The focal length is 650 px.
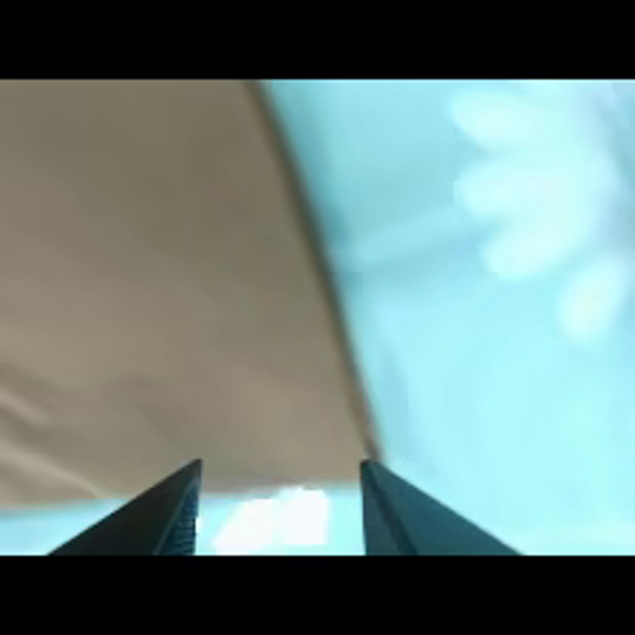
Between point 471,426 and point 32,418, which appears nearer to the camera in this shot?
point 471,426

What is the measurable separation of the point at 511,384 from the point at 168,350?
0.429ft

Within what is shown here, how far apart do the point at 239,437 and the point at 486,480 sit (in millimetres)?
97

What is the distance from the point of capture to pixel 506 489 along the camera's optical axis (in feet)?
0.736

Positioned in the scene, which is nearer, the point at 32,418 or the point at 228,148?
the point at 228,148

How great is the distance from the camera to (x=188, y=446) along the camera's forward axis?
27.9 centimetres

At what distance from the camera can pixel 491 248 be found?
0.193 metres

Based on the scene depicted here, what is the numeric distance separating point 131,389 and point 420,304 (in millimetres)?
133

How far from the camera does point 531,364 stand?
0.667ft

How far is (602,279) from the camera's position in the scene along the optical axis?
18.5 centimetres

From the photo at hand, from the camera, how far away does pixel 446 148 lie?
18.7 centimetres

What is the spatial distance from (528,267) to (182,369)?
13.7 centimetres

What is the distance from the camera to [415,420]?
22.9cm

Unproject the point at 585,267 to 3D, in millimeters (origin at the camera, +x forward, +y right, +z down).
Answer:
(185, 88, -24)

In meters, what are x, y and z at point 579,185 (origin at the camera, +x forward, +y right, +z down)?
(0.177, 0.083, -0.046)

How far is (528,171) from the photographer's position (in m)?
0.181

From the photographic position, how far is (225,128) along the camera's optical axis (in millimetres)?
212

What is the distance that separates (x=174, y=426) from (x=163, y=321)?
0.049 m

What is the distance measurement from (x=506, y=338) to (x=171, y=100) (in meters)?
0.133

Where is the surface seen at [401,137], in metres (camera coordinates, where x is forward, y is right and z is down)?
(0.191, 0.037, -0.063)
